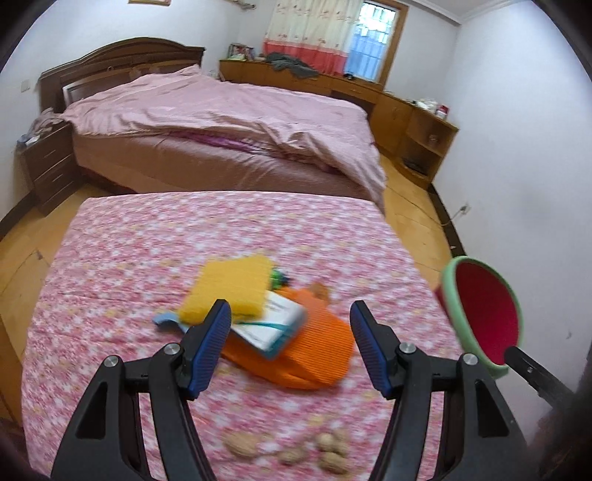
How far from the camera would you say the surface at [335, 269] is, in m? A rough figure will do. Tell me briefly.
Close to 0.29 m.
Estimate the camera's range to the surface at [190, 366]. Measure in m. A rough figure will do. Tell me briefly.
That's 0.07 m.
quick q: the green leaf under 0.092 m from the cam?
This image doesn't seem to have a green leaf in it.
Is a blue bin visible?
no
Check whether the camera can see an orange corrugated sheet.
yes
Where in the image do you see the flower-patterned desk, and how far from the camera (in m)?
[129, 259], 0.23 m
